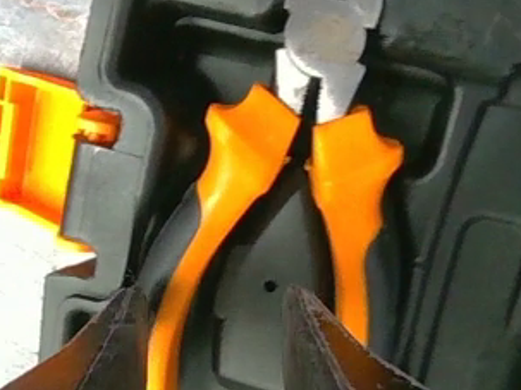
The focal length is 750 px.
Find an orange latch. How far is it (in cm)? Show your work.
Location: (45, 119)
Opposite edges: (12, 208), (66, 83)
Apparent size = sqrt((66 - 12)**2 + (208 - 83)**2) = 136 px
True size ~ 3.7 cm
Distance = focal length * true size / apparent size = 750 * 3.7 / 136 = 20.4 cm
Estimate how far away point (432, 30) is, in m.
0.144
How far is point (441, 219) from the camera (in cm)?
16.5
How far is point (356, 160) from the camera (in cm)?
14.9
